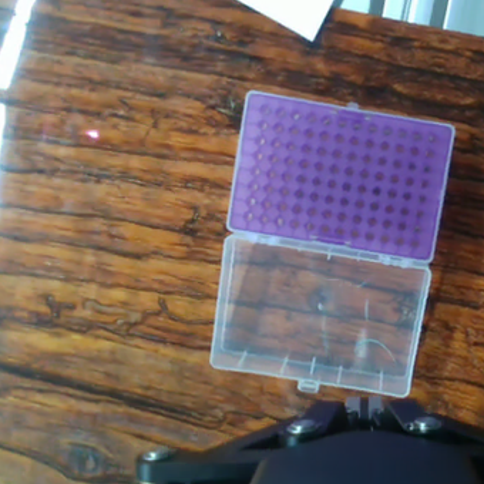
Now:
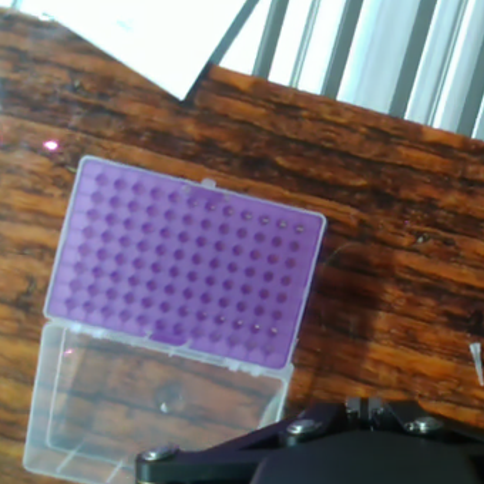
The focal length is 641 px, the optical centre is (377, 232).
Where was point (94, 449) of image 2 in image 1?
[261, 349]
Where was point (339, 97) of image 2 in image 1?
[445, 26]
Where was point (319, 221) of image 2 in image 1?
[449, 130]
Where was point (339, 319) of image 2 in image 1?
[459, 222]
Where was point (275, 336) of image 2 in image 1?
[419, 232]
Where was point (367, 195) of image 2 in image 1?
[476, 112]
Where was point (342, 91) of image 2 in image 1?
[447, 21]
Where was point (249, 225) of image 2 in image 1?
[390, 139]
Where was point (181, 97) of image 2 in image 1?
[311, 39]
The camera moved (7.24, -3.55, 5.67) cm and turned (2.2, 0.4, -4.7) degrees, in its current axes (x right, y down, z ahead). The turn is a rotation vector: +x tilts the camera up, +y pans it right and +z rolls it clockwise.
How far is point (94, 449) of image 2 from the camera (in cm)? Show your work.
Match in image 1: (261, 349)
Lens distortion: small
Without the rotation = (261, 349) rotated by (-2.2, -0.4, 4.7) degrees = (245, 365)
Shift in x = 245 − 94 = 151 px
Pixels from centre = 245 − 377 = -132 px
Depth = (focal length × move right − pixels from centre × move ahead) ÷ shift = (641 × 7.24 − (-132) × 5.67) ÷ 151 = (4640.84 − (-748.44)) ÷ 151 = 5389.28 ÷ 151 = 35.7 cm
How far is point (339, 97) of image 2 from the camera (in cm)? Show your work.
Match in image 1: (445, 26)
Lens distortion: small
Without the rotation = (445, 26) rotated by (-2.2, -0.4, 4.7) degrees = (455, 59)
Shift in x = 455 − 339 = 116 px
Pixels from centre = 455 − 377 = 78 px
Depth = (focal length × move right − pixels from centre × move ahead) ÷ shift = (641 × 7.24 − 78 × 5.67) ÷ 116 = (4640.84 − 442.26) ÷ 116 = 4198.58 ÷ 116 = 36.2 cm
